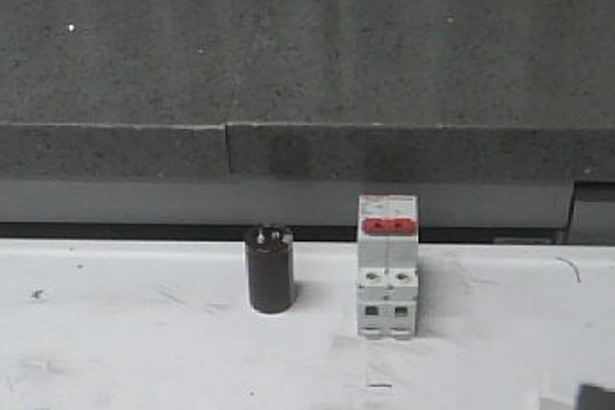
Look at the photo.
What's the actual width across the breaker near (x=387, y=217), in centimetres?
The breaker near (x=387, y=217) is approximately 3.4 centimetres in width.
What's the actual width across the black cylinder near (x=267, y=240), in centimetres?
The black cylinder near (x=267, y=240) is approximately 2.7 centimetres in width.
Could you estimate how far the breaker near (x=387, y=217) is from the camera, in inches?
The breaker near (x=387, y=217) is at a depth of 20.1 inches.
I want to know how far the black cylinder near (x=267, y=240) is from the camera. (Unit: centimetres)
From the lens, the black cylinder near (x=267, y=240) is about 52.9 centimetres away.
